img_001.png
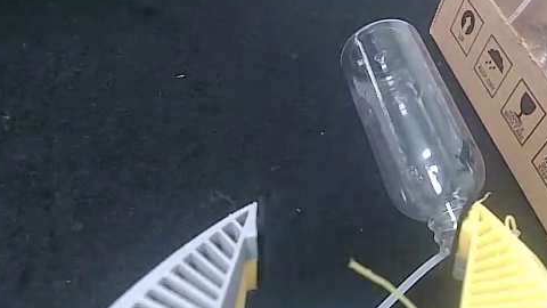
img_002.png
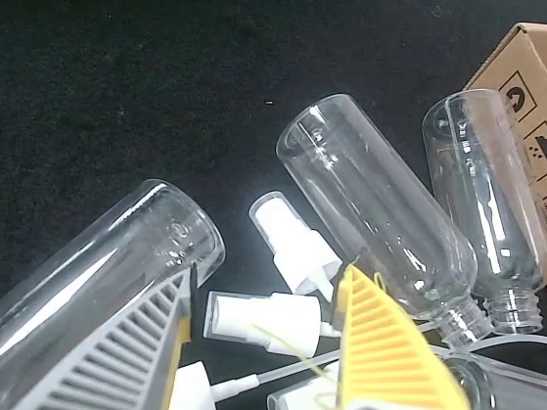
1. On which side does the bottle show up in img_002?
Right.
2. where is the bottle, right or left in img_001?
Right.
